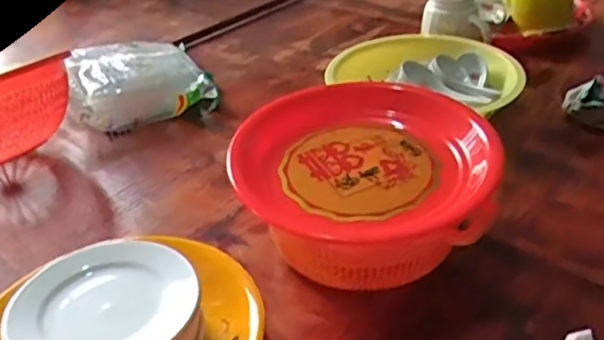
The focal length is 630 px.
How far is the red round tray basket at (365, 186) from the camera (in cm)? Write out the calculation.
Endpoints: (225, 166), (504, 166)
True size ~ 28.0 cm
Size in pixels = 504 - 225 = 279 px
Distance from the camera = focal length * true size / size in pixels = 630 * 28.0 / 279 = 63.2 cm
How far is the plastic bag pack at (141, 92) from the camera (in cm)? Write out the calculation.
Endpoints: (68, 107), (218, 88)
True size ~ 22.2 cm
Size in pixels = sqrt((218 - 68)**2 + (107 - 88)**2) = 151 px
Distance from the camera = focal length * true size / size in pixels = 630 * 22.2 / 151 = 92.6 cm
